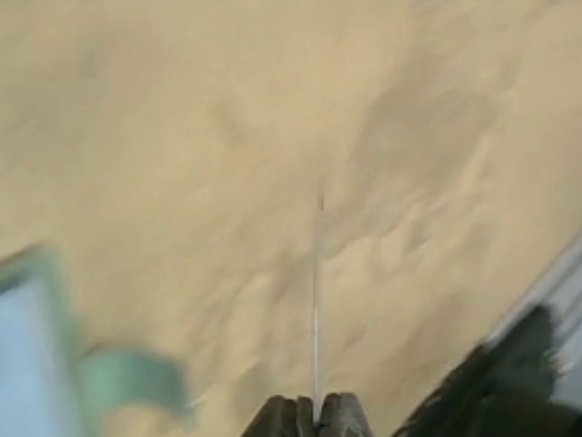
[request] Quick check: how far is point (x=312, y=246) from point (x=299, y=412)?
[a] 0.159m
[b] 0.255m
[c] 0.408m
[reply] b
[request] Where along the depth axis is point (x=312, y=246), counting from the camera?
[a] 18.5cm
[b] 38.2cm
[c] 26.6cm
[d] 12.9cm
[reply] b
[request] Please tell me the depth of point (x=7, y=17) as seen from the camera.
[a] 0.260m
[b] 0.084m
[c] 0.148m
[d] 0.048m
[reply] a
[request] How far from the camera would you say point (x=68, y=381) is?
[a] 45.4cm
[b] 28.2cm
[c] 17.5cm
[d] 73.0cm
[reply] b
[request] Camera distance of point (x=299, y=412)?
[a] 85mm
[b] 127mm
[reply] b
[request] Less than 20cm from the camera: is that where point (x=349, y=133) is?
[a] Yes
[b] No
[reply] b
